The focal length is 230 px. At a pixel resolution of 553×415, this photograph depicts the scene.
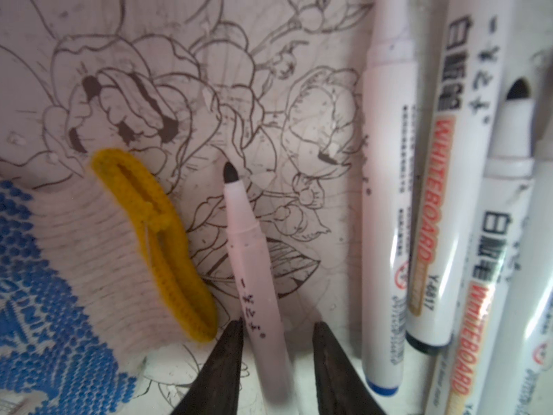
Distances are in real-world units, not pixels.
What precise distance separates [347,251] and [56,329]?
0.125 metres

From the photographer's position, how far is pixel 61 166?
0.086 metres

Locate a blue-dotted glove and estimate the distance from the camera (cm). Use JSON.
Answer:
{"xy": [29, 287], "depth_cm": 9.6}

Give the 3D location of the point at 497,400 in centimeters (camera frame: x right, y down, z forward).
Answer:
(7.7, 6.3, 8.2)

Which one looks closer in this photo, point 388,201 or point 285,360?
point 388,201

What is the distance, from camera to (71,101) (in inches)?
3.14

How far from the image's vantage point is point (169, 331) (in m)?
0.092

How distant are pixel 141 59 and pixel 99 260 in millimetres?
68

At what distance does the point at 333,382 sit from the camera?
0.069 metres

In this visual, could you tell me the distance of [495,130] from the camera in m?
0.066

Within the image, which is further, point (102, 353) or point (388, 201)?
point (102, 353)

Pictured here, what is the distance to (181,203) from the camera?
0.282 ft

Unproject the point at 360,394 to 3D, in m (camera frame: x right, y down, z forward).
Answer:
(0.022, 0.047, 0.063)

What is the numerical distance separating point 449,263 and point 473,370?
38 mm

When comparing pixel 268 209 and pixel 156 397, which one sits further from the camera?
pixel 156 397

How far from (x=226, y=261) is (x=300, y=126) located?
54mm

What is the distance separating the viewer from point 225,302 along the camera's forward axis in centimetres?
9.6

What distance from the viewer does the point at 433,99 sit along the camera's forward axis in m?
0.070
